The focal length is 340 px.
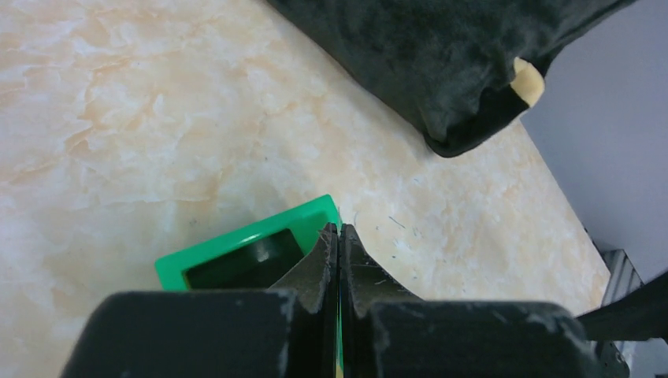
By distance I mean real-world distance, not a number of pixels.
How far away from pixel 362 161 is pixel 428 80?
0.11 meters

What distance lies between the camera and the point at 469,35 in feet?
1.02

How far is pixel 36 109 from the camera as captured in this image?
0.23m

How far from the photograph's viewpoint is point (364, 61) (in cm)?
36.4

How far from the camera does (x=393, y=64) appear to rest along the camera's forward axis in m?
0.35

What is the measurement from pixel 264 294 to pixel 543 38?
408 millimetres

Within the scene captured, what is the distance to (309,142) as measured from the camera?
0.34 m

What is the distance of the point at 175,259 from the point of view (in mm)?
183

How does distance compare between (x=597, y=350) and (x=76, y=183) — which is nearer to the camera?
(x=76, y=183)

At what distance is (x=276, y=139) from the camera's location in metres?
0.33

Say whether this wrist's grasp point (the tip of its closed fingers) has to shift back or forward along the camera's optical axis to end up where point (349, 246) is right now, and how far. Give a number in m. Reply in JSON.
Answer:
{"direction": "back", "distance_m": 0.033}

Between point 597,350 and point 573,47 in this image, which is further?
point 573,47

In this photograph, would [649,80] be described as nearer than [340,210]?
No

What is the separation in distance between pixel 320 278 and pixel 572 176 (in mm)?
720

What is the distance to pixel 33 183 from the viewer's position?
0.22 m

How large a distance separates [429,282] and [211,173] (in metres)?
0.25

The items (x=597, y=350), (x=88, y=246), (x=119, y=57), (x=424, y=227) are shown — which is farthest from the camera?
(x=597, y=350)

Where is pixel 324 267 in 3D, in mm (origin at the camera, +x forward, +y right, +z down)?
(97, -4, 22)

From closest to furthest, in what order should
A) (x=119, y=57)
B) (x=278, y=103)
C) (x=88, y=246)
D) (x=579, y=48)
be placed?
(x=88, y=246) < (x=119, y=57) < (x=278, y=103) < (x=579, y=48)

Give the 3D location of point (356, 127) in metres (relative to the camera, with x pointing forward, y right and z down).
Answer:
(0.384, 0.019, -0.069)

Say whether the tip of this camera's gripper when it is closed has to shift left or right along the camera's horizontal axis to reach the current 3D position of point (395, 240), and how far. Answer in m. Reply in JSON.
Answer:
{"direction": "right", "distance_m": 0.060}

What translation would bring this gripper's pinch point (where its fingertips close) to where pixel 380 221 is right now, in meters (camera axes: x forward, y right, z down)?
(0.214, 0.044, 0.015)

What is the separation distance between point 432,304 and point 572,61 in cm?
68.3

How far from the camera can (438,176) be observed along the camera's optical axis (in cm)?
43.3

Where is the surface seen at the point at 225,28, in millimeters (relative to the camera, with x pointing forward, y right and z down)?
(332, -112, -158)

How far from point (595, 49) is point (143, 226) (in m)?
0.67

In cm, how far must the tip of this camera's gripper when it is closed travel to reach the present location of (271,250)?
12.8
